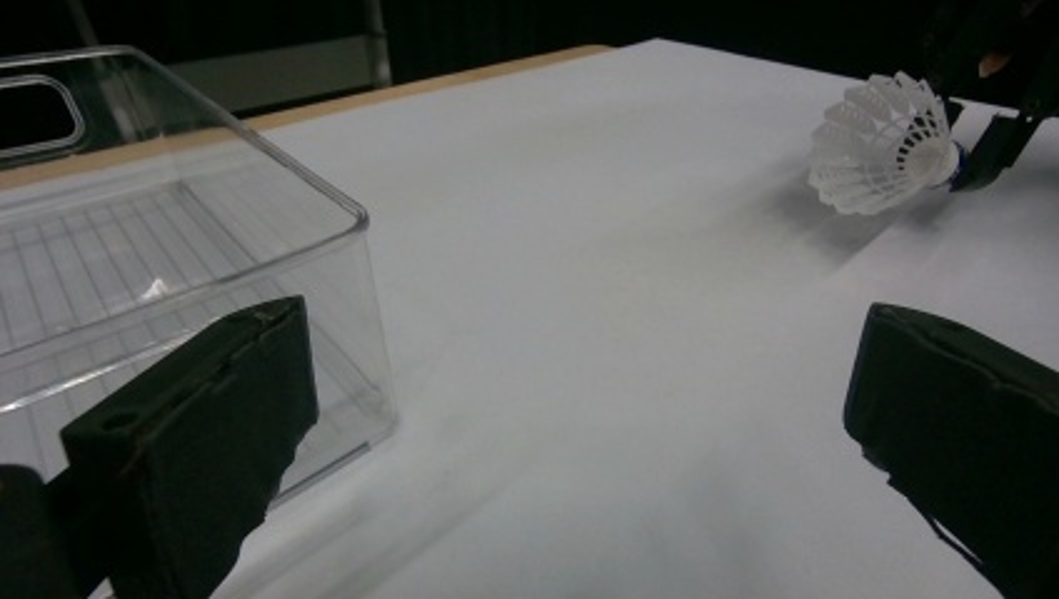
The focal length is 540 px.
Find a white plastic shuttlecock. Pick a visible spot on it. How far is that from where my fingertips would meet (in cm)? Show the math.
Where the fingertips would meet: at (575, 335), depth ≈ 11.4 cm
White plastic shuttlecock: at (885, 155), depth ≈ 26.8 cm
Forward = object depth − fingertip depth = 26.8 − 11.4 = 15.4 cm
Right of the fingertips ≈ 16.8 cm
Down from the fingertips ≈ -7.9 cm
Total distance = √(forward² + right² + down²) = √(15.4² + 16.8² + (-7.9)²) = 24.1 cm
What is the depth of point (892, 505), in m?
0.17
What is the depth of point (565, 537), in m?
0.15
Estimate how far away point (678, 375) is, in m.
0.21
